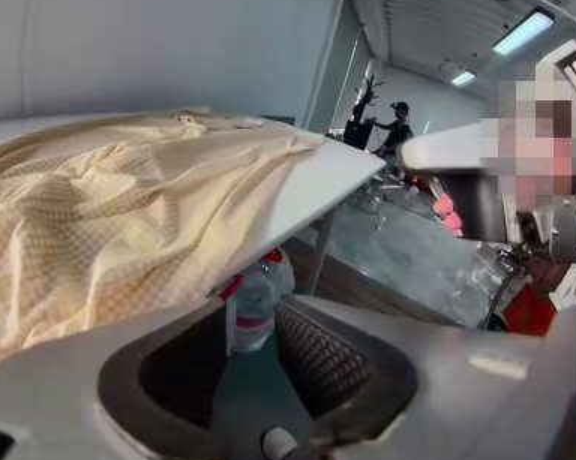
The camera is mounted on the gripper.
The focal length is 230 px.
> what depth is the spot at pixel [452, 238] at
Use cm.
329.4 cm.
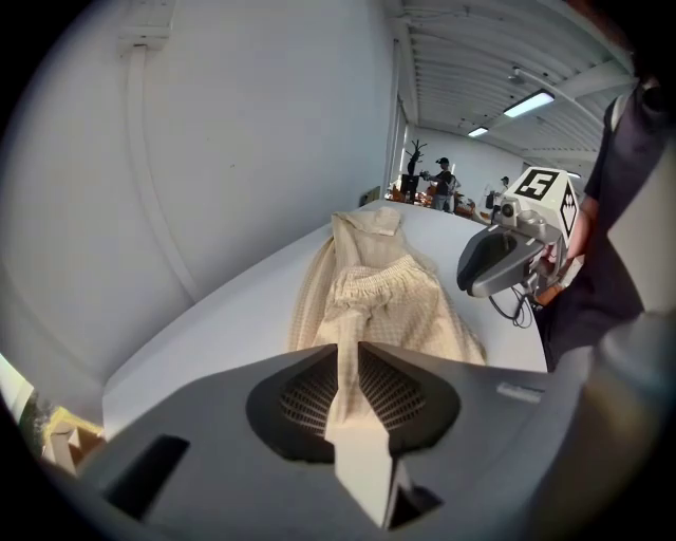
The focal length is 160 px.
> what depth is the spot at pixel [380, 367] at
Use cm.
8.3 cm.
